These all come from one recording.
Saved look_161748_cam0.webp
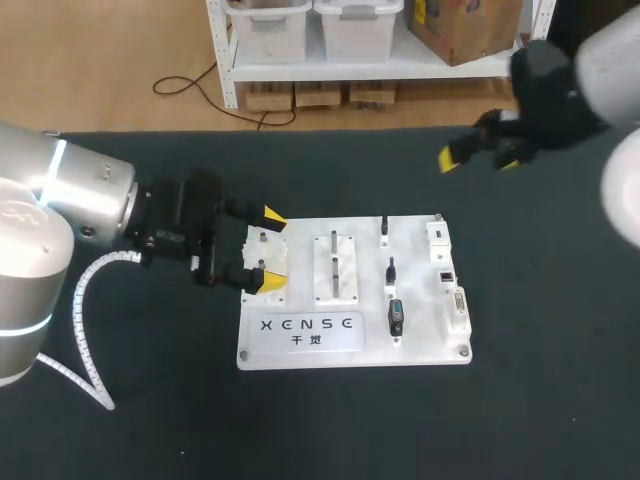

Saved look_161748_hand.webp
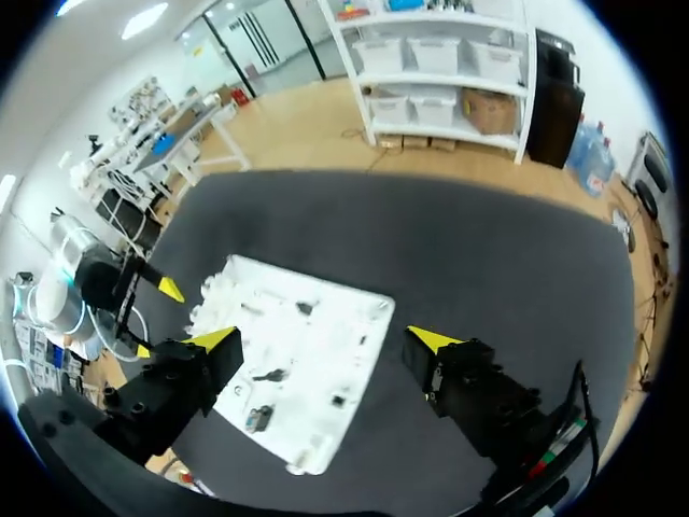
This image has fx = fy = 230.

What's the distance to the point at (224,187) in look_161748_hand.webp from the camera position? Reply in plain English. The distance from the camera to the point at (224,187) in look_161748_hand.webp comes out to 54.0 cm.
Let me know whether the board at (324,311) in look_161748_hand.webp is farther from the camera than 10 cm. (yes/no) yes
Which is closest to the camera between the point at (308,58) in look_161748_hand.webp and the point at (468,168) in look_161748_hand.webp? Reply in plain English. Comparing the point at (308,58) in look_161748_hand.webp and the point at (468,168) in look_161748_hand.webp, the smaller distance from the camera belongs to the point at (468,168) in look_161748_hand.webp.
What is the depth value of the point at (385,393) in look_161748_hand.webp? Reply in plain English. The point at (385,393) in look_161748_hand.webp is at a depth of 21.7 cm.
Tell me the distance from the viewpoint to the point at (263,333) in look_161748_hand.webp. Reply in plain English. The point at (263,333) in look_161748_hand.webp has a depth from the camera of 29.7 cm.
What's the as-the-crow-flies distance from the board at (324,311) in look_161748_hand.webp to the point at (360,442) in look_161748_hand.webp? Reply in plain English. The estimated distance from the point at (360,442) in look_161748_hand.webp to the board at (324,311) in look_161748_hand.webp is 17.6 cm.
